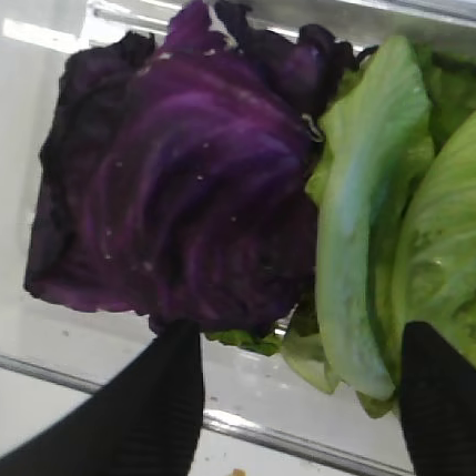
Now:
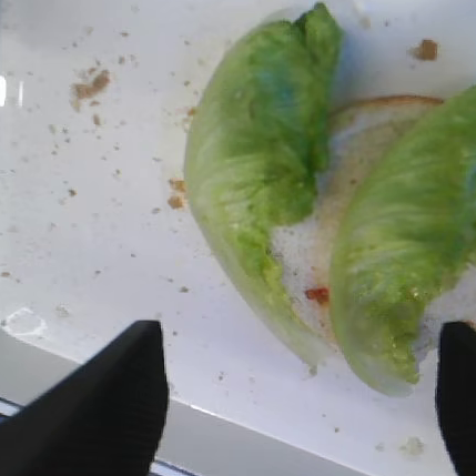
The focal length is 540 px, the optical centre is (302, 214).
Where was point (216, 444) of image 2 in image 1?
out of view
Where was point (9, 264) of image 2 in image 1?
out of view
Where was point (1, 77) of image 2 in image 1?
out of view
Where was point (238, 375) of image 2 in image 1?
out of view
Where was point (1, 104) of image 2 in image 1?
out of view
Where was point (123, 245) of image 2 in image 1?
out of view
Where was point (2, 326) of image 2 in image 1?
out of view
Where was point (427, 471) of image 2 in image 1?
out of view
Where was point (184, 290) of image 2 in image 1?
out of view
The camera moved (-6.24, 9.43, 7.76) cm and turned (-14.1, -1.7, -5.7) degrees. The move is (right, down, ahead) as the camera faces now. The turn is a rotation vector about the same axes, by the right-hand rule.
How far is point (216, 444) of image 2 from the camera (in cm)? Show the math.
Same point in image 1: out of view, so can't triangulate
Depth: about 22.8 cm
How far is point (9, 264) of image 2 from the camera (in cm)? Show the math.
Same point in image 1: out of view, so can't triangulate
Depth: about 22.4 cm
